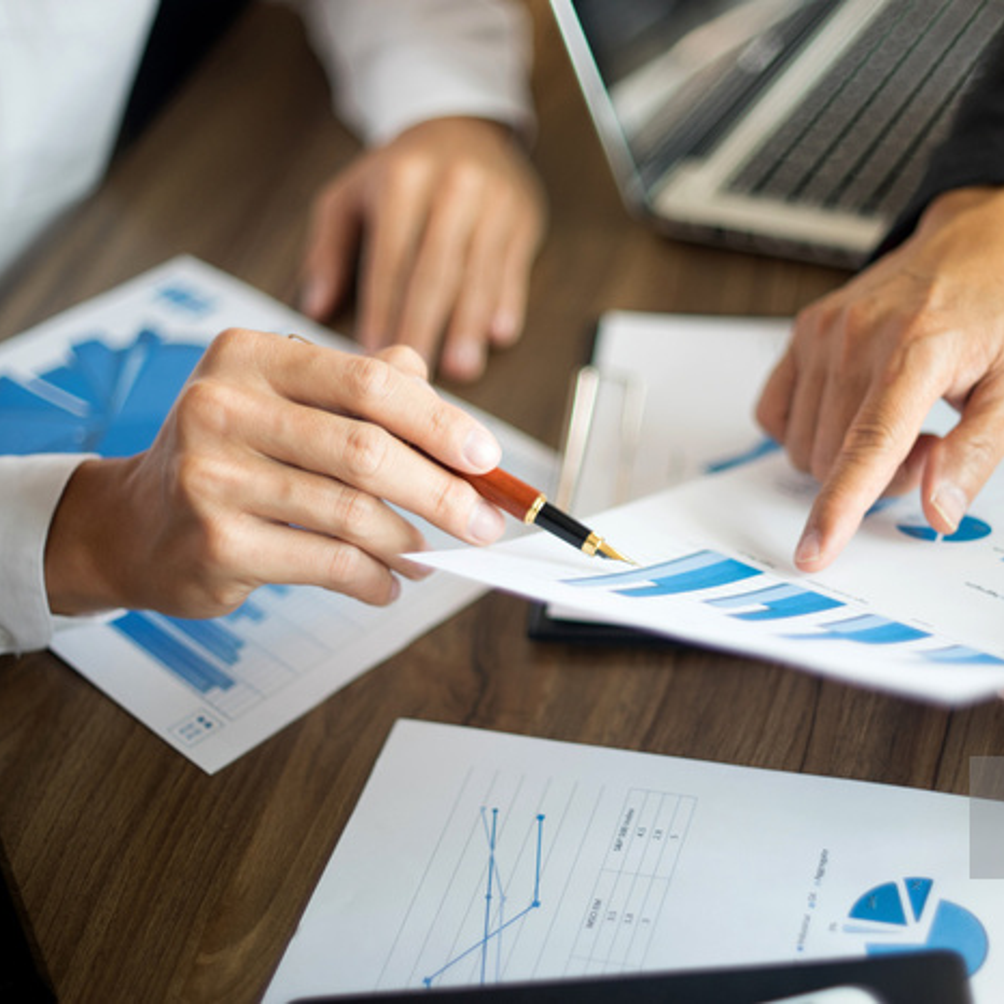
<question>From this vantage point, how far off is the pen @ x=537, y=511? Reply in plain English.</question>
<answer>45.3 cm.</answer>
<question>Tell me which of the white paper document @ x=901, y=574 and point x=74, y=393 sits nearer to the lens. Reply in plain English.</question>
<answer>I'd say the white paper document @ x=901, y=574.</answer>
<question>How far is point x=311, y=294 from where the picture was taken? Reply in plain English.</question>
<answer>66.6 cm or so.</answer>
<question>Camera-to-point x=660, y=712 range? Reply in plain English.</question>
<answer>Approximately 47.7 cm.</answer>
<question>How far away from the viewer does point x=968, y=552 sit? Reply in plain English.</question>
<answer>That's 46.6 cm.</answer>
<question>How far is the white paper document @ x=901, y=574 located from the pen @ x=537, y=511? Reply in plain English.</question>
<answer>Around 11.5 cm, point to point.</answer>
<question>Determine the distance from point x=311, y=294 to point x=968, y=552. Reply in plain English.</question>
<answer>My estimate is 34.0 cm.</answer>
